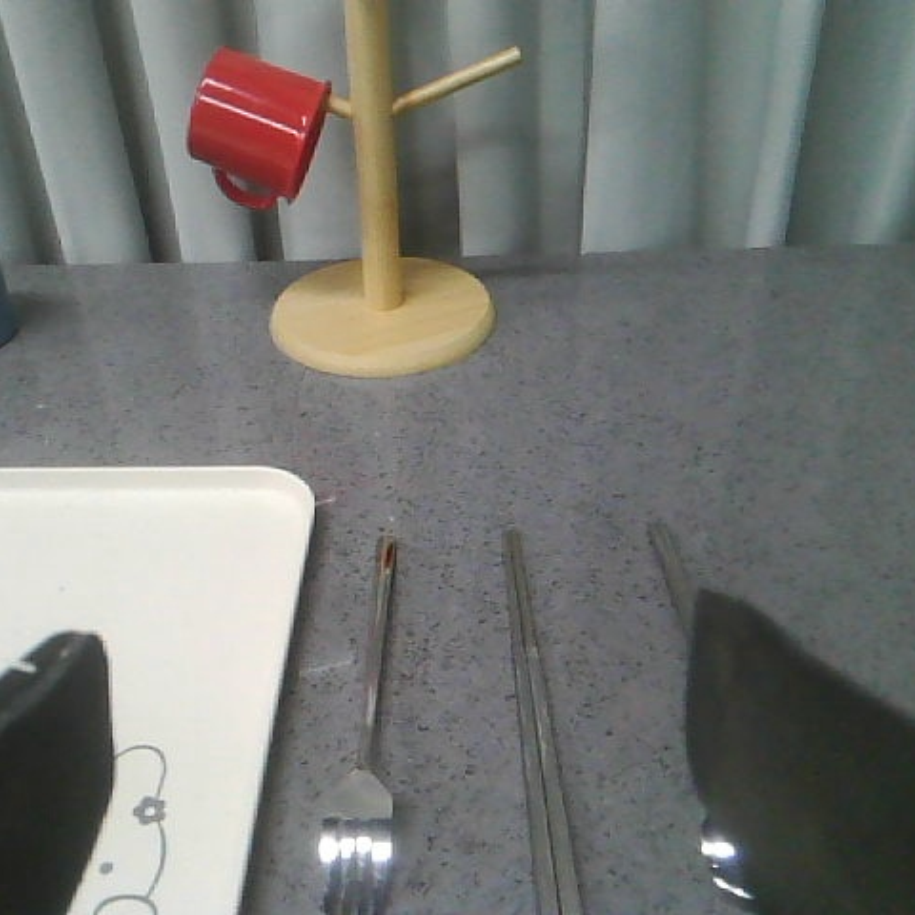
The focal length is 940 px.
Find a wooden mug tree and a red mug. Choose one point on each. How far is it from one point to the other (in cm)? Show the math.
Wooden mug tree: at (382, 315), depth ≈ 60.9 cm
Red mug: at (254, 113), depth ≈ 51.7 cm
Gap across the image ≈ 12.1 cm
Depth gap = 60.9 - 51.7 = 9.2 cm
Straight-line distance = √(gap across the image² + depth gap²) = √(12.1² + 9.2²) = 15.2 cm
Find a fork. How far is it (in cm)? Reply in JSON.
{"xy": [357, 824], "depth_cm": 32.6}
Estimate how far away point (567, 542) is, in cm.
44.1
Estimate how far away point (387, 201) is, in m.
0.58
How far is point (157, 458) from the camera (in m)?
0.51
